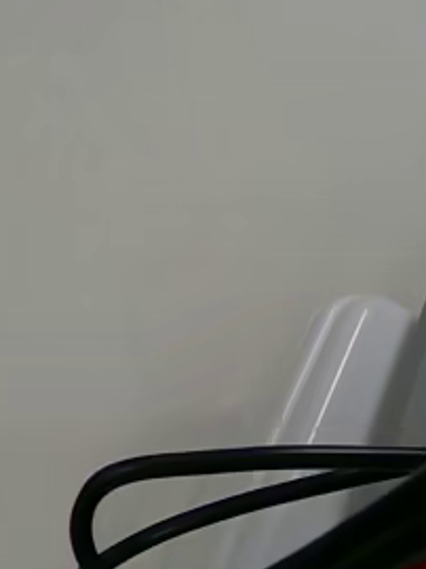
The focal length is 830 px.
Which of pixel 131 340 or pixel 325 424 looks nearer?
pixel 325 424

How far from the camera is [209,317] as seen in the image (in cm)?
41.1

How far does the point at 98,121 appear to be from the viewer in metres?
0.448

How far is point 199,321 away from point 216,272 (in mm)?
31

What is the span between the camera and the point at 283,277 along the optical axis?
44.1 centimetres

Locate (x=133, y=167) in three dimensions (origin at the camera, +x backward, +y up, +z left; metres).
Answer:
(-0.440, 0.062, 0.042)

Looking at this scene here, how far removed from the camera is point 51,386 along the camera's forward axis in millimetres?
362

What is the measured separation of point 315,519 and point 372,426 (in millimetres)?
42

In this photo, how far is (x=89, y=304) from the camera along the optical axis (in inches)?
15.35

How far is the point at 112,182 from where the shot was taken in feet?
1.412

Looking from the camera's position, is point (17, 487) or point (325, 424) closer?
point (325, 424)

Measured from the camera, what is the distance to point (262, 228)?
45.1 centimetres

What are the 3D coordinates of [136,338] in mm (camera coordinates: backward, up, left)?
(-390, -25, 37)

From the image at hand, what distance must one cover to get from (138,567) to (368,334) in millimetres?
131

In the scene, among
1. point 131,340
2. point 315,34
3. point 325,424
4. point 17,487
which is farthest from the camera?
point 315,34

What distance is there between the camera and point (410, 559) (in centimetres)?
7.6

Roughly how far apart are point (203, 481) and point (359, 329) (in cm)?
9.9

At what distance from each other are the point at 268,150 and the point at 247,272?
87mm

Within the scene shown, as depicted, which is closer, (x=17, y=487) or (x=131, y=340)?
(x=17, y=487)

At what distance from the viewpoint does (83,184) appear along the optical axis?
42.3cm

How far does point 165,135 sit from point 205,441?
6.91 inches

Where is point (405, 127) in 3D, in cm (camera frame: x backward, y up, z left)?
(-53.3, 9.8, -11.9)

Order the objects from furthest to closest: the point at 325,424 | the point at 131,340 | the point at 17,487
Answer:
the point at 131,340, the point at 17,487, the point at 325,424
